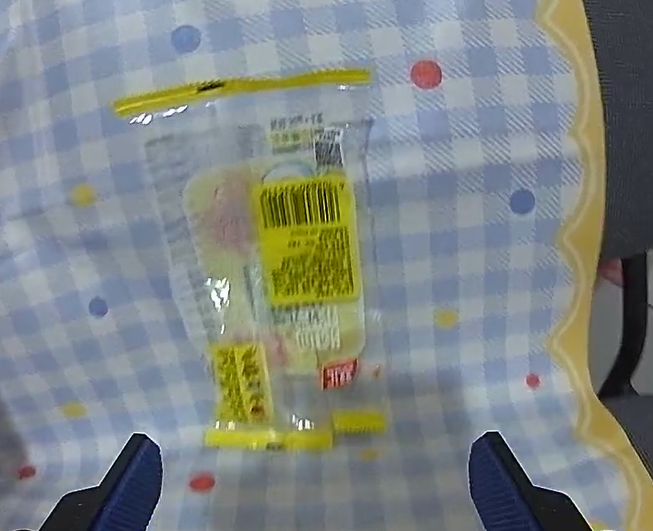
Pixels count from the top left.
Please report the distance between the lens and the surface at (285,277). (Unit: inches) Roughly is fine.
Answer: ~10 inches.
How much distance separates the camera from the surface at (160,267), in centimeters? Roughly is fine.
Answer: ~26 centimeters.
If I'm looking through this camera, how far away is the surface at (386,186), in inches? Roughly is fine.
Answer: ~10 inches.
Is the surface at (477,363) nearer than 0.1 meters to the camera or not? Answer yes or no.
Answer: No.
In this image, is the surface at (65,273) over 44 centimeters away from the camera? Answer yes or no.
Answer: No.
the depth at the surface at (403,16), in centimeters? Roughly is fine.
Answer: ~23 centimeters.
